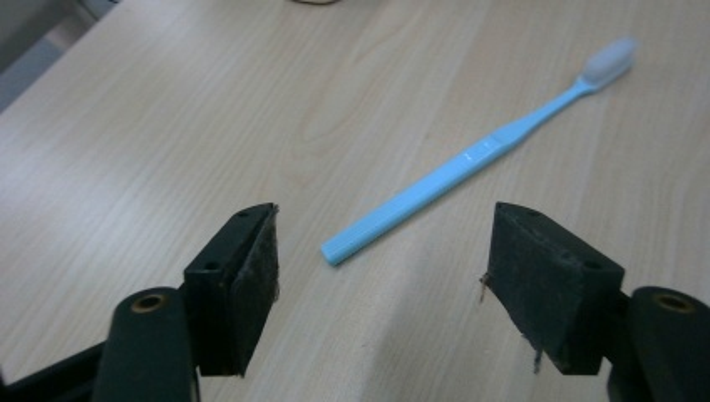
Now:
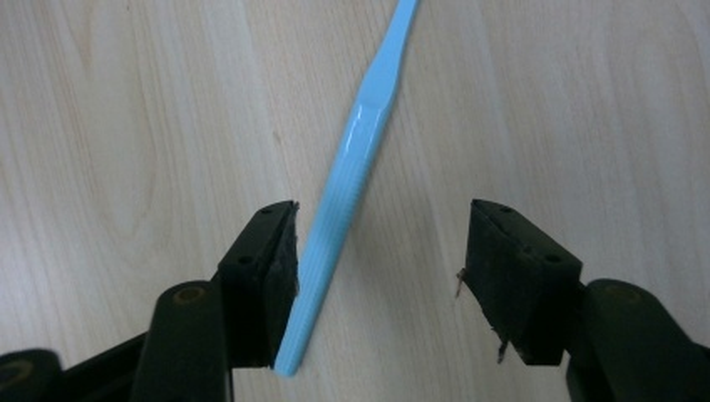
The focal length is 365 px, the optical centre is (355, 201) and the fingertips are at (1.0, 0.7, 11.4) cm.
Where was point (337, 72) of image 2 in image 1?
[486, 120]
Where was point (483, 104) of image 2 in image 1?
[572, 179]
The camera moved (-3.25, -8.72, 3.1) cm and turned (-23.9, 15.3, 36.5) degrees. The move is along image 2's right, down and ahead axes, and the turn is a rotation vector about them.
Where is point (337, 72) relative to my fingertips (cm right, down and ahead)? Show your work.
In image 1: (486, 120)
Lens distortion: small
With the camera's turn undone = (486, 120) rotated by (23.9, -15.3, -36.5) degrees = (266, -99)
Shift in y = -99 − 72 = -171 px
Pixels from centre = -99 − 201 = -300 px
Depth = (focal length × move down − pixels from centre × move ahead) ÷ shift = (365 × (-8.72) − (-300) × 3.1) ÷ (-171) = (-3182.8 − (-930)) ÷ (-171) = -2252.8 ÷ (-171) = 13.2 cm
Right of the camera = (x − centre x) × depth ÷ focal length = (337 − 355) × 13.2 ÷ 365 = -0.7 cm
Down from the camera = (y − centre y) × depth ÷ focal length = (72 − 201) × 13.2 ÷ 365 = -4.7 cm
Offset = (right, down, depth) − fingertips = (-0.7, -4.7, 13.2) − (1.0, 0.7, 11.4) = (-1.7, -5.4, 1.8) cm
Between the fingers? no
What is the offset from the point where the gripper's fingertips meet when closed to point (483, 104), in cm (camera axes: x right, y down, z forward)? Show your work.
In image 1: (572, 179)
Lens distortion: small
With the camera's turn undone = (572, 179) rotated by (23.9, -15.3, -36.5) degrees = (380, -78)
Shift in y = -78 − 104 = -182 px
Pixels from centre = -78 − 201 = -279 px
Depth = (focal length × move down − pixels from centre × move ahead) ÷ shift = (365 × (-8.72) − (-279) × 3.1) ÷ (-182) = (-3182.8 − (-864.9)) ÷ (-182) = -2317.9 ÷ (-182) = 12.7 cm
Right of the camera = (x − centre x) × depth ÷ focal length = (483 − 355) × 12.7 ÷ 365 = 4.5 cm
Down from the camera = (y − centre y) × depth ÷ focal length = (104 − 201) × 12.7 ÷ 365 = -3.4 cm
Offset = (right, down, depth) − fingertips = (4.5, -3.4, 12.7) − (1.0, 0.7, 11.4) = (3.5, -4.1, 1.3) cm
Between the fingers? no
